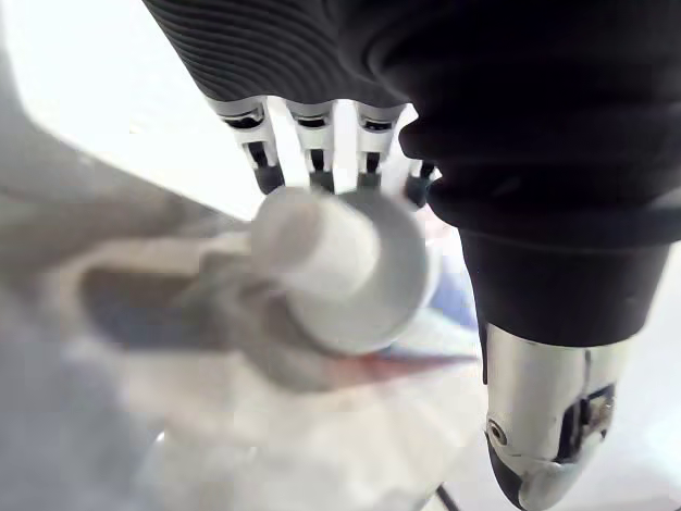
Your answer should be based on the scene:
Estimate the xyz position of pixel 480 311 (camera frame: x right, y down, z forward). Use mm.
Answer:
(30, 12, 70)

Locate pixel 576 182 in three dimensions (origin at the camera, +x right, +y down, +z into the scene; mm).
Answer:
(33, -10, 46)

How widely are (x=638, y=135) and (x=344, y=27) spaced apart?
46 mm

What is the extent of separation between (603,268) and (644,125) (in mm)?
20

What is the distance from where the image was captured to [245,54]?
6.8 cm

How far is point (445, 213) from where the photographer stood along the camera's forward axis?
62mm

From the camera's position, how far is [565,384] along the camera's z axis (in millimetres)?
60

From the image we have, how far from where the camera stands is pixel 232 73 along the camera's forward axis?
74 millimetres

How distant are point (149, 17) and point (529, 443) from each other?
32.5 centimetres

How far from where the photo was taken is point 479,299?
68mm

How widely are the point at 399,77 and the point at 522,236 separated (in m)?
0.034

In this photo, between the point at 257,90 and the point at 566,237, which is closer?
the point at 566,237

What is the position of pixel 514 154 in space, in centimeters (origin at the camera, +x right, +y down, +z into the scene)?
(2.5, -1.4, 4.7)

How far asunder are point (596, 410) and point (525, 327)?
0.77 inches

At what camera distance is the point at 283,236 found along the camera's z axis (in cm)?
12.0

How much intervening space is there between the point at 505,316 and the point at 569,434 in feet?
0.090

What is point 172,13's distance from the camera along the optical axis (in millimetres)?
59

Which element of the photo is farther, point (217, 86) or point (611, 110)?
point (217, 86)

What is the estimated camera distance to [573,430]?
6.3 centimetres

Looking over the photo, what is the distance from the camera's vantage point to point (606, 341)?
0.052 metres

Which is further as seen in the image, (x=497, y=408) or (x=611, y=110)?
(x=497, y=408)
